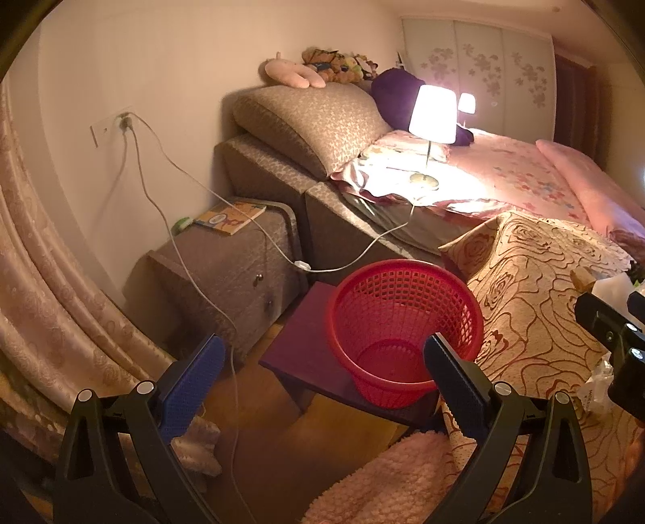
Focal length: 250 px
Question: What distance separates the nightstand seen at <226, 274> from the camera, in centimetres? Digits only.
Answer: 70.1

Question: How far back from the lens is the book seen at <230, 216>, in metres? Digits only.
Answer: 0.857

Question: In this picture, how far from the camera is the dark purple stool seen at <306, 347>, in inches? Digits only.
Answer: 18.9

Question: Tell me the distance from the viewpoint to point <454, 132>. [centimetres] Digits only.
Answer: 64.5

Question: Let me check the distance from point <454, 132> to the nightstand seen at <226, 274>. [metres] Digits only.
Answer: 0.856

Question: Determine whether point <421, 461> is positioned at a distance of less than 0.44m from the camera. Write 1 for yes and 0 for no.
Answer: 1

